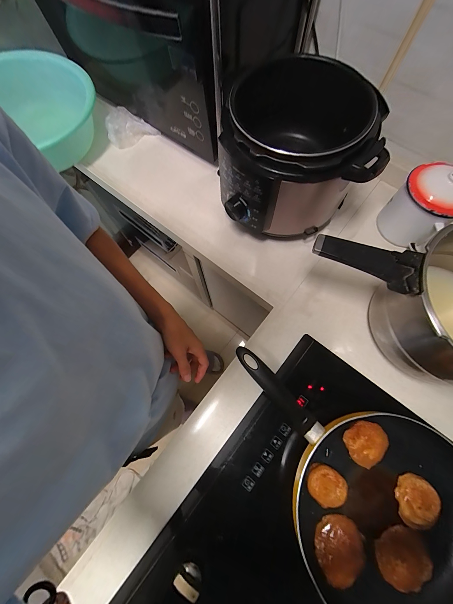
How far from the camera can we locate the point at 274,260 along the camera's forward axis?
54.6 centimetres

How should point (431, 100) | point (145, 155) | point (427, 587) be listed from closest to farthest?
point (427, 587)
point (431, 100)
point (145, 155)

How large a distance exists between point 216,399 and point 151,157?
64.6 centimetres

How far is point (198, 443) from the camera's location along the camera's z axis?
437 millimetres

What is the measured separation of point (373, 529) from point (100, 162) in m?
0.957

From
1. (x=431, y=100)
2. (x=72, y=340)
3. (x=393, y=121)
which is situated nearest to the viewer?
(x=72, y=340)

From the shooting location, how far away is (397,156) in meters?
0.545

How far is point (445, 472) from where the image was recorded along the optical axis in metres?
0.369

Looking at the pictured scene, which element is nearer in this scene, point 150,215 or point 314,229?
point 314,229

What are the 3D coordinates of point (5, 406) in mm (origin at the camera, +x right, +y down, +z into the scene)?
(-140, 66, 151)

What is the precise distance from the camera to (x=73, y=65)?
592mm

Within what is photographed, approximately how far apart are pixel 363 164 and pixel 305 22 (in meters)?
0.387

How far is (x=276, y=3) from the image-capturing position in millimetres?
539

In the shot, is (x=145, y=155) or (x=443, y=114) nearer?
(x=443, y=114)

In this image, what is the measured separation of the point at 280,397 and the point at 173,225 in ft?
1.431

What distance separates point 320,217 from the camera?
531mm

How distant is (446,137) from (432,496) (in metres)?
0.661

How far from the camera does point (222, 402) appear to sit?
1.507 feet

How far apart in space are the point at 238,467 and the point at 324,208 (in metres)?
0.525

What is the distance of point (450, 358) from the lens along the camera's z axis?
34.8cm

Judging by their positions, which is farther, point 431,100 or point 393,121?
point 393,121

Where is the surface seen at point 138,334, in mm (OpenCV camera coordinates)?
(-110, 40, 301)

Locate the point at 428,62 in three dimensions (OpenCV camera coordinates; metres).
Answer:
(0.374, -0.444, 0.443)
